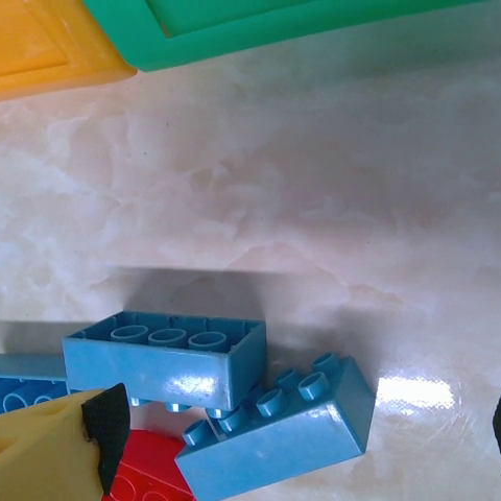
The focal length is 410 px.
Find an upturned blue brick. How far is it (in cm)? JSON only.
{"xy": [166, 361], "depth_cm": 13.1}
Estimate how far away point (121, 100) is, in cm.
15.3
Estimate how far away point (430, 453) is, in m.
0.147
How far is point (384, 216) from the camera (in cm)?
13.6
